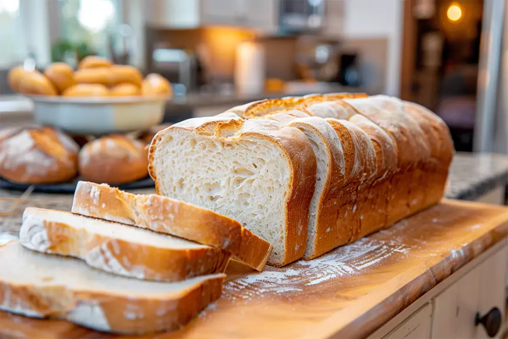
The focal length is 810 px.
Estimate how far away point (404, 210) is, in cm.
65.6
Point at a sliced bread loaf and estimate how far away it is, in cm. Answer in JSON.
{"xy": [118, 247], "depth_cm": 47.4}
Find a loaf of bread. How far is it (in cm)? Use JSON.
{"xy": [349, 160], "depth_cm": 57.0}
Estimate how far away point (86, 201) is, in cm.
52.3
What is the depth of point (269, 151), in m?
0.537
